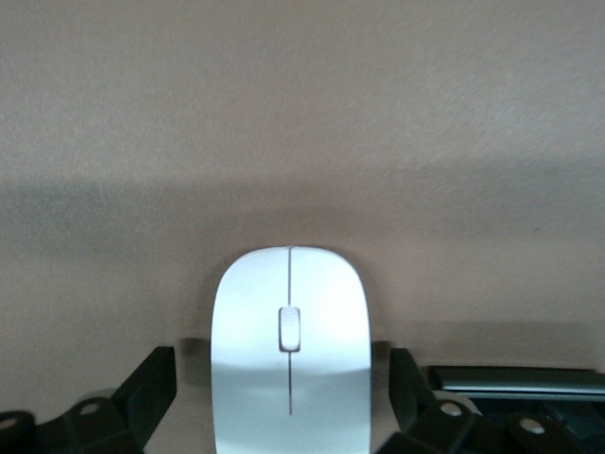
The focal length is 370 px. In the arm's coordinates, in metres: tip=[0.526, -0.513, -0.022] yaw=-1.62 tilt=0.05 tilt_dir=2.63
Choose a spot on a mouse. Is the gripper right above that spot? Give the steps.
Mouse: pixel (290, 361)
Going straight down, the gripper lands at: (282, 369)
Error right in the picture ≈ 0.007 m
Error up in the picture ≈ 0.024 m
Picture right, in the arm's axes = (cos(yaw), sin(yaw)) = (cos(-1.62), sin(-1.62)) = (-0.049, -0.999)
Picture up, in the arm's axes = (-sin(yaw), cos(yaw)) = (0.999, -0.049)
Move = error right * picture right + error up * picture up = 0.007 * (-0.049, -0.999) + 0.024 * (0.999, -0.049) = (0.024, -0.008) m
New position = tip + move = (0.526, -0.513) + (0.024, -0.008) = (0.550, -0.521) m
Distance to move = sqrt(0.024^2 + (-0.008)^2) = 0.025 m
Lined up (within 0.02 m)? 0.025 >= 0.02, so no
